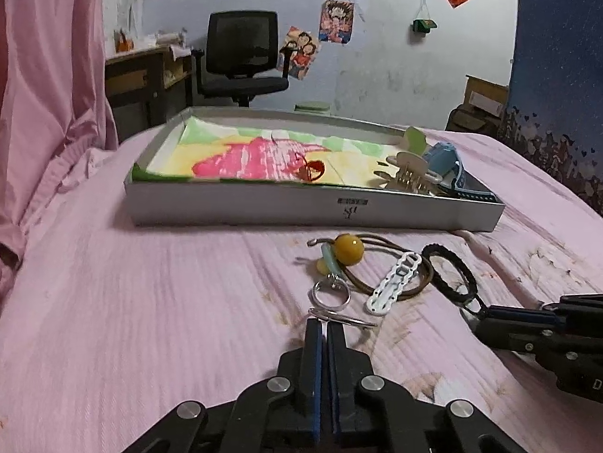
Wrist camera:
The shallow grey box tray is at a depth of 169 mm.
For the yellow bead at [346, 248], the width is 17 mm.
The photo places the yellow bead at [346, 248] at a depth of 160 mm.
